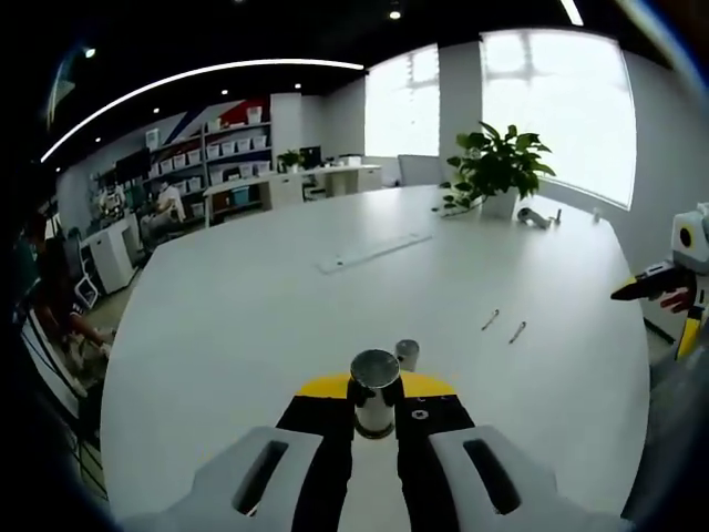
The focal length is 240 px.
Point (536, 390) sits 0.183 m from the camera.
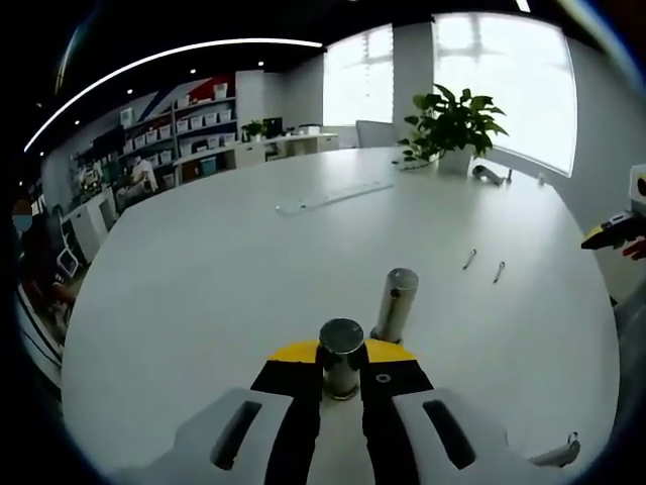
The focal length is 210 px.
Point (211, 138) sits 3.611 m from the camera.
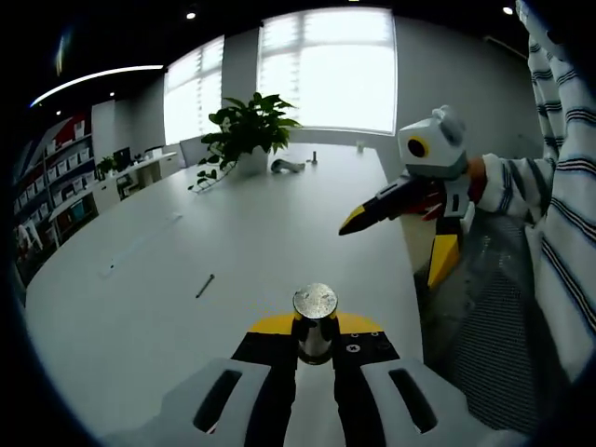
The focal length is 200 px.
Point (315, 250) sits 0.350 m from the camera.
